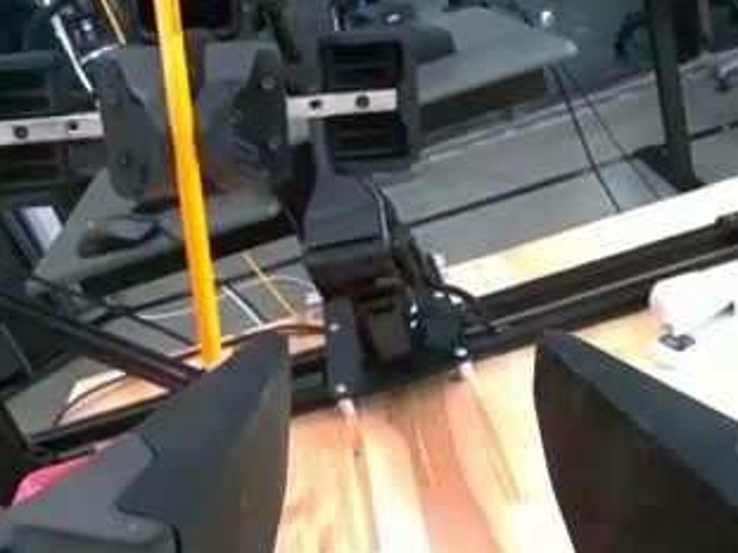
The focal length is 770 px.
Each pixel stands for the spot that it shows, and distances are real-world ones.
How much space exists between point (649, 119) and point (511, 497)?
10.570 ft

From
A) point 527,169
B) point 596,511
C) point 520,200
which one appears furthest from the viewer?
point 527,169

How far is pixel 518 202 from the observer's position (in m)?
3.084

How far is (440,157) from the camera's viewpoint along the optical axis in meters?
3.774

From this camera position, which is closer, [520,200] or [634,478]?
[634,478]

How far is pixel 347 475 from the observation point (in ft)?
1.977

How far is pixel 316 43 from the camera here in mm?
304

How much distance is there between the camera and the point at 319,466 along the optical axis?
620 millimetres

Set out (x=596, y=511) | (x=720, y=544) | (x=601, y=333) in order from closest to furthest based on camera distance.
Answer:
(x=720, y=544)
(x=596, y=511)
(x=601, y=333)

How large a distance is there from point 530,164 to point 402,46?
10.287 feet

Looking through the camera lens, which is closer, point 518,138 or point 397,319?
point 397,319

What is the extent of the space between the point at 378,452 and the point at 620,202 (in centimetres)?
243.7

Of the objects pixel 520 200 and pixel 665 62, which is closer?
pixel 665 62

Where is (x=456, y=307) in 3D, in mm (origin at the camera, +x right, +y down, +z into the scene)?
(80, 27, 713)

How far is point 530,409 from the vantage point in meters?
0.609

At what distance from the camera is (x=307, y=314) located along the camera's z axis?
0.840m

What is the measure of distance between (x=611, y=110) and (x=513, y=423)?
10.725 feet

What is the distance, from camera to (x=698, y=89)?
3.462 meters

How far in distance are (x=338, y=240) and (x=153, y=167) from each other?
33.8cm

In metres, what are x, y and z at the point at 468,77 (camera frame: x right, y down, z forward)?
(0.132, -0.266, 1.013)

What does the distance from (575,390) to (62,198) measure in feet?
0.826

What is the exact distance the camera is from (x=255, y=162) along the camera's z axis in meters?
0.275

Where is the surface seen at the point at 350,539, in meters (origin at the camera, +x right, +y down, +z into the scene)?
(-0.014, 0.181, 0.543)
